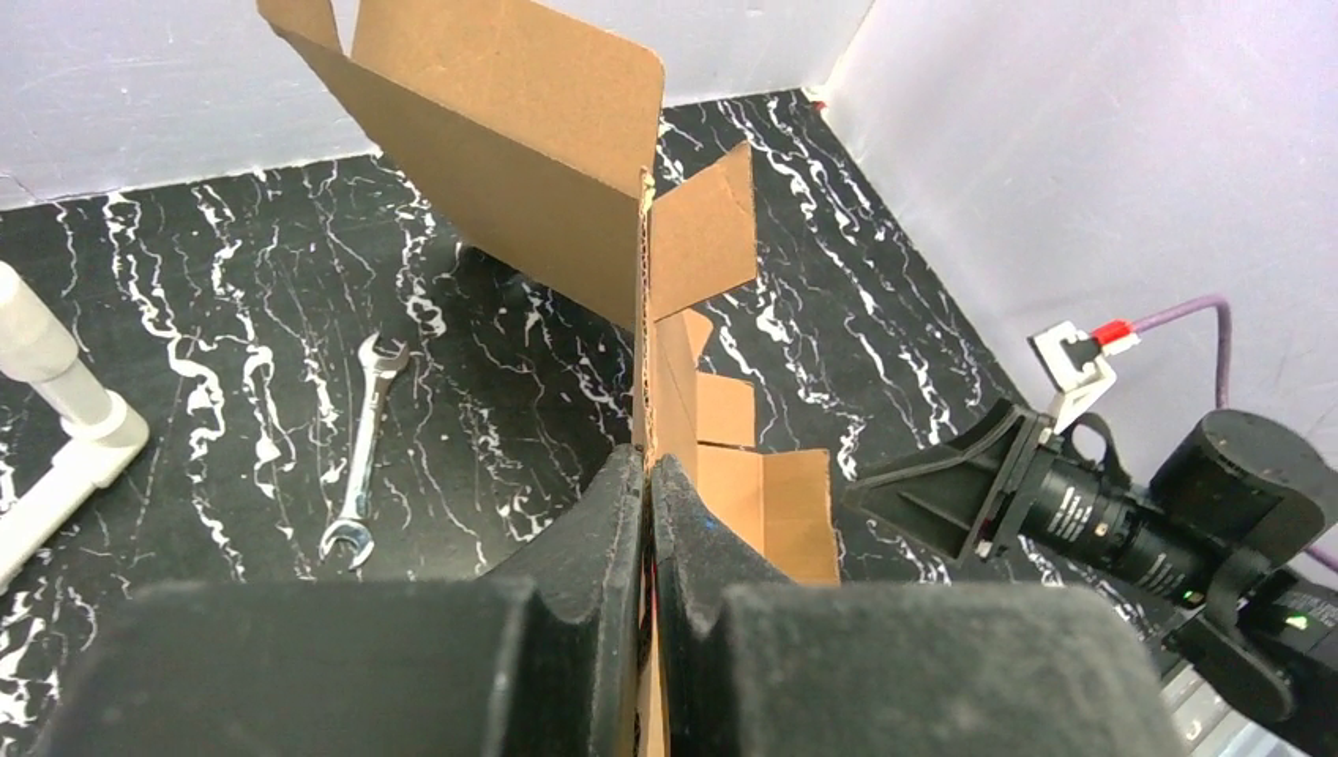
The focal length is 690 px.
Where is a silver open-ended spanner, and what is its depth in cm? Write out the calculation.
Location: (382, 366)
Endpoints: (347, 542), (384, 355)
Apparent span = √((384 − 347)² + (542 − 355)²) = 191 px
Physical span ≈ 14.5 cm
Depth = focal length × physical span / apparent span = 690 × 14.5 / 191 = 52.4 cm
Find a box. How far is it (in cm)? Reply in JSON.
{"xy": [499, 95], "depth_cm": 31.0}
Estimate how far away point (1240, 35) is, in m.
0.513
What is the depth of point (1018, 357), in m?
0.734
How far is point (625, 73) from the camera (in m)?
0.282
